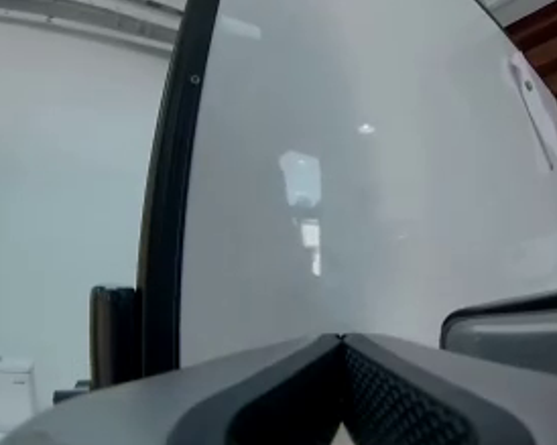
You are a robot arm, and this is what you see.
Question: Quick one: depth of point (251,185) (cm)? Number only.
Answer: 17.0

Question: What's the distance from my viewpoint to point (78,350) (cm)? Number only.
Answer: 150.6

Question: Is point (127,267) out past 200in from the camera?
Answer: No

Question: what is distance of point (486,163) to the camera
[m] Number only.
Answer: 0.343

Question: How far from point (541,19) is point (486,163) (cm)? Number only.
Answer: 215.3

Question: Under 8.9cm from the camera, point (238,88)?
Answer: No

